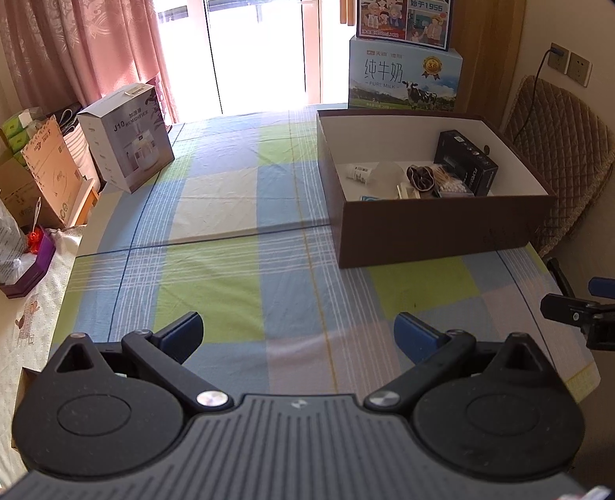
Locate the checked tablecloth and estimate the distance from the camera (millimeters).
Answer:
(226, 269), 393 millimeters

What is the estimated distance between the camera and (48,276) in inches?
27.36

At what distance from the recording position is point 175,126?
0.683 metres

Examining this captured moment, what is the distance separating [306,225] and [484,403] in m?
0.401

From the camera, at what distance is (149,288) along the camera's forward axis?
14.59 inches

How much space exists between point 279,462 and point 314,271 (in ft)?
1.134

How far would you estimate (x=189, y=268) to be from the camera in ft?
1.294

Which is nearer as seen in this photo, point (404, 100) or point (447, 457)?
point (447, 457)

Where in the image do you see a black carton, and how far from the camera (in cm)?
[468, 162], 43.8 cm

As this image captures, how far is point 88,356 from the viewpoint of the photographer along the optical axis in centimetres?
6.7

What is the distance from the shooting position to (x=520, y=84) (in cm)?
65.5

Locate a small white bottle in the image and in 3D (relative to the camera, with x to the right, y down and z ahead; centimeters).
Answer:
[357, 173], at (8.7, -13.2, 49.0)

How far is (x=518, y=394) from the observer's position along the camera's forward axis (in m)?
0.052

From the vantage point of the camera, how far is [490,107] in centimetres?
81.2

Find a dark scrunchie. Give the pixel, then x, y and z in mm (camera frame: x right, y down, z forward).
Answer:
[421, 178], at (188, -117, 449)

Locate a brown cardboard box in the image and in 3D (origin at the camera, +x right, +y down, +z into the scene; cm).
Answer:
[442,233], at (17.3, -2.0, 34.9)

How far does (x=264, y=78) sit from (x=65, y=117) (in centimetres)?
116.3

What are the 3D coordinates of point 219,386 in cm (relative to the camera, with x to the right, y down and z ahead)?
(-9.5, 14.9, 28.7)

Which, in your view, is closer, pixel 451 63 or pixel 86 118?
pixel 86 118

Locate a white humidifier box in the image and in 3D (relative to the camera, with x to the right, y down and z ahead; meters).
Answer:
(128, 138), at (-0.331, -0.205, 0.442)

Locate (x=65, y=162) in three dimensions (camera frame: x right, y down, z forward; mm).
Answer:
(-1105, -395, 956)

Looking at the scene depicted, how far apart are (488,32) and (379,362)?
0.975 metres

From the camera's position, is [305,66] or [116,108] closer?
[116,108]
